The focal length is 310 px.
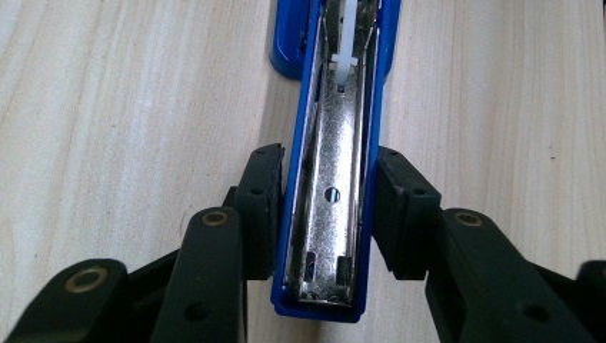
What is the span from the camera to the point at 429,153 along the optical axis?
12.9 centimetres

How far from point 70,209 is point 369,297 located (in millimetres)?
113

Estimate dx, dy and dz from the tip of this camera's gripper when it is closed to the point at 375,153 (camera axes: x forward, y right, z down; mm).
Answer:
(-26, 10, -7)

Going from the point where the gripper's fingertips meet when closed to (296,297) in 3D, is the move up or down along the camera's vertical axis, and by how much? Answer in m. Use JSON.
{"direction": "down", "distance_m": 0.031}

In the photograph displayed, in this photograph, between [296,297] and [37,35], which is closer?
[296,297]

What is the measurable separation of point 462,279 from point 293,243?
0.040m

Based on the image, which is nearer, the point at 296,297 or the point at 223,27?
the point at 296,297

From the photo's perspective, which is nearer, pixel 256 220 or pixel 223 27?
pixel 256 220

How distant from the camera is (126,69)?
0.120 m

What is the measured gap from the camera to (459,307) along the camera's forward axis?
0.206 feet

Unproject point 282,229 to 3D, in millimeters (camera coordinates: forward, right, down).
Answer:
(82, -6, 15)

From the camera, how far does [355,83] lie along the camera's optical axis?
0.291ft

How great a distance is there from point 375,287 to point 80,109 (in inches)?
5.10

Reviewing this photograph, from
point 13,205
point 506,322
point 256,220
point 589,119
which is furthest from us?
point 589,119

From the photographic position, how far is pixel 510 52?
0.144 m

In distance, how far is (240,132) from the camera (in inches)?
4.77

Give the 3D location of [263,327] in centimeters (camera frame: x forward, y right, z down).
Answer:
(10.9, -1.4, 5.5)

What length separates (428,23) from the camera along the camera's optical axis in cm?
14.1

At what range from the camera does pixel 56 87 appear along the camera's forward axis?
0.380 ft

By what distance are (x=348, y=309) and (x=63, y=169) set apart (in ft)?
0.358

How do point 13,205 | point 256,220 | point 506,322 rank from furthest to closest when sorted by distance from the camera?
point 13,205 → point 256,220 → point 506,322

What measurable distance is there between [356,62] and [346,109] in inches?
0.55

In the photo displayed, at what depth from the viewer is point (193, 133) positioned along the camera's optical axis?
119 millimetres

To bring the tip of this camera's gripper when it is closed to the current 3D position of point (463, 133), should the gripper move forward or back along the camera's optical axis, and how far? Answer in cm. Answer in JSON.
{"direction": "forward", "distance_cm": 2.1}

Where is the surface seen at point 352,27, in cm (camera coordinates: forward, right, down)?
(8.7, 1.4, -4.0)

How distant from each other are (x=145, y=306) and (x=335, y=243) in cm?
4.5

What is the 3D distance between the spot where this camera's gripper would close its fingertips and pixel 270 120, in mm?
34
